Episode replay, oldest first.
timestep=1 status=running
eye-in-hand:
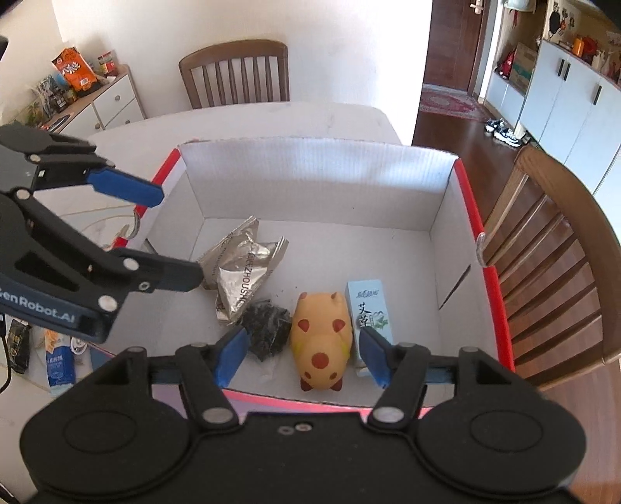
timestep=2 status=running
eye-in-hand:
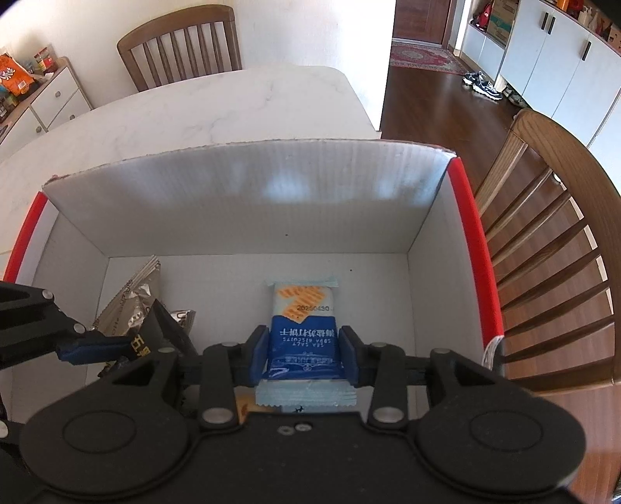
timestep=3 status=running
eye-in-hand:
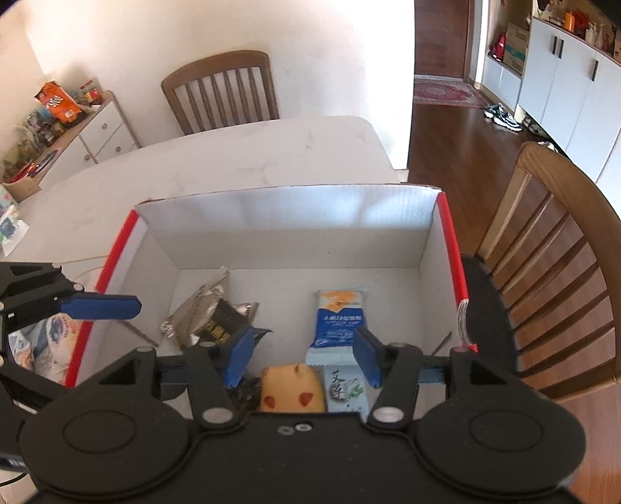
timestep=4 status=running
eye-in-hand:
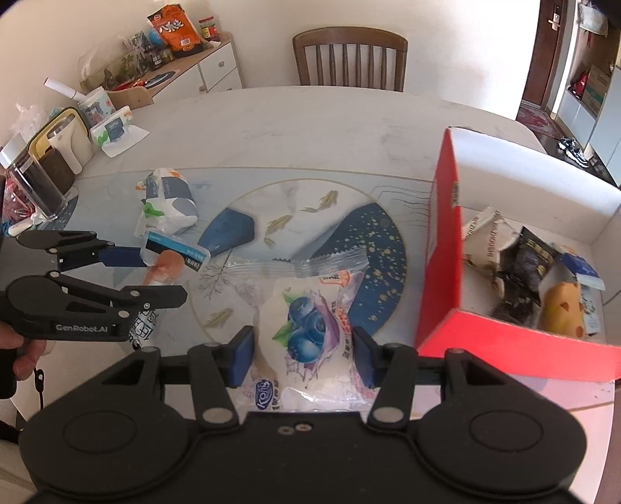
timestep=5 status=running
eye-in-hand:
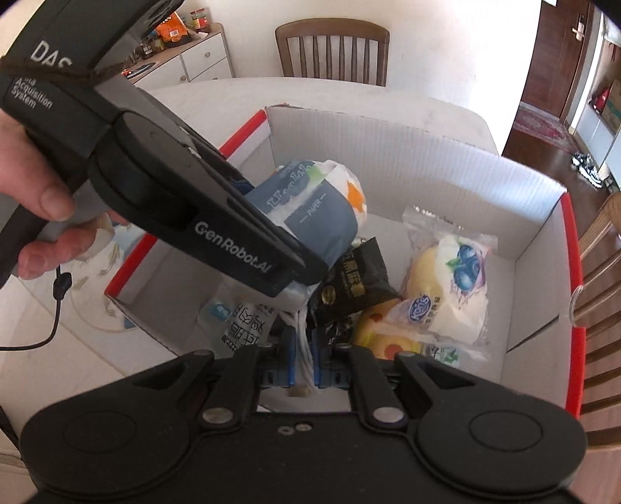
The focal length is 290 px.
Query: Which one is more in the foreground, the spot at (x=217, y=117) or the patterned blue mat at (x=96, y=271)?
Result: the patterned blue mat at (x=96, y=271)
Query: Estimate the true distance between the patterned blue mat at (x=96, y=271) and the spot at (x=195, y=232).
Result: 32.3cm
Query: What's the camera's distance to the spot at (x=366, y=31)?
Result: 77.4cm
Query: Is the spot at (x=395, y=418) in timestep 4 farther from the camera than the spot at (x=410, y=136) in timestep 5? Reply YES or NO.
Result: NO
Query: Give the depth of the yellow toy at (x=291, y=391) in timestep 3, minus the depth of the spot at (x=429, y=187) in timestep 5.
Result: -4.1cm
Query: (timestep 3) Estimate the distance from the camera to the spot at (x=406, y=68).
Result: 91.2cm
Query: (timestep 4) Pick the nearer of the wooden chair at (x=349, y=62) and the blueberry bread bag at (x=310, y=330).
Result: the blueberry bread bag
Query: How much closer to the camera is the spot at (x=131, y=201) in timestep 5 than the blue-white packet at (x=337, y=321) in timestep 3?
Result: 15.8cm
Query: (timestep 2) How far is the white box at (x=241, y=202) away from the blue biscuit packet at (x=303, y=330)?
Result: 8.6cm
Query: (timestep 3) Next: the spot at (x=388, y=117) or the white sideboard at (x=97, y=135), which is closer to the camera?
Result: the white sideboard at (x=97, y=135)
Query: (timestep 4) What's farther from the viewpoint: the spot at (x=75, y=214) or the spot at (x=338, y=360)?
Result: the spot at (x=75, y=214)
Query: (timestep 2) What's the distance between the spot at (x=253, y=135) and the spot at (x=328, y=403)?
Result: 28.1cm
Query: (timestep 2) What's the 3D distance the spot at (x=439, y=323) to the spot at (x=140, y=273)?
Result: 21.0cm
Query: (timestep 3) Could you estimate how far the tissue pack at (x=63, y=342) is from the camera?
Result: 25.3cm
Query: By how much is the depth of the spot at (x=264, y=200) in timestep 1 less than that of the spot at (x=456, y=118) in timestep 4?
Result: 13.4cm
